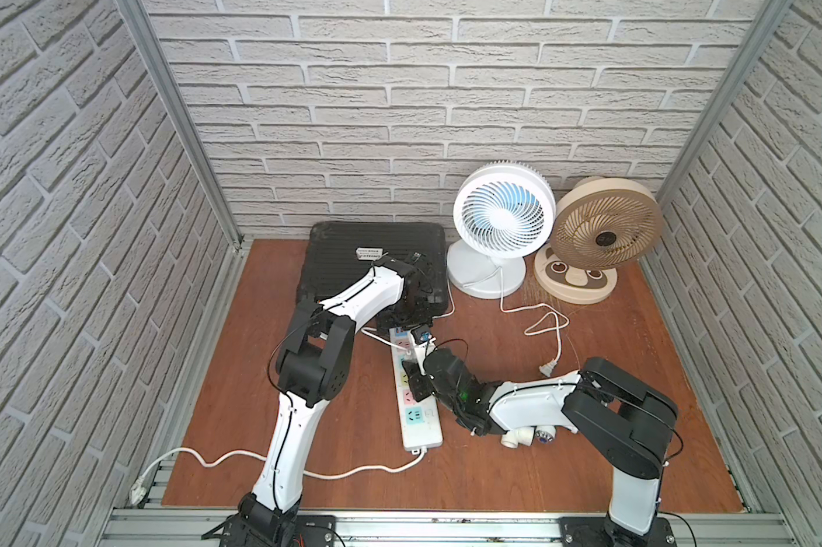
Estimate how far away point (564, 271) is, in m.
1.123
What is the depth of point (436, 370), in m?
0.710
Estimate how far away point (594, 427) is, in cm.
49.2
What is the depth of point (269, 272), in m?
1.150
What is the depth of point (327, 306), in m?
0.630
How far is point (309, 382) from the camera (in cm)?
59.7
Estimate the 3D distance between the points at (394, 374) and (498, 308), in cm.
32.5
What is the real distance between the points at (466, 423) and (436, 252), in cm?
50.3
